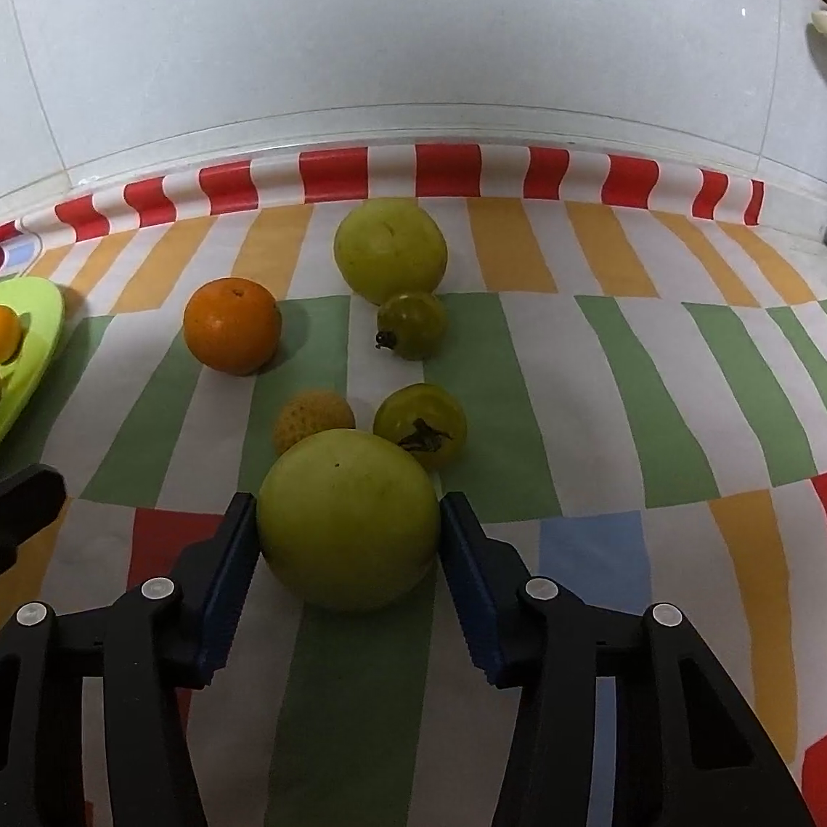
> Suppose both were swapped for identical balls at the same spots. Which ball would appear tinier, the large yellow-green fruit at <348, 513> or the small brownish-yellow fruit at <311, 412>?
the small brownish-yellow fruit
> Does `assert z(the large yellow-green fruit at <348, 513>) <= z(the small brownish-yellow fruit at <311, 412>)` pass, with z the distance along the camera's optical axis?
yes
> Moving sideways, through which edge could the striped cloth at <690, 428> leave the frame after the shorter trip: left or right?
right
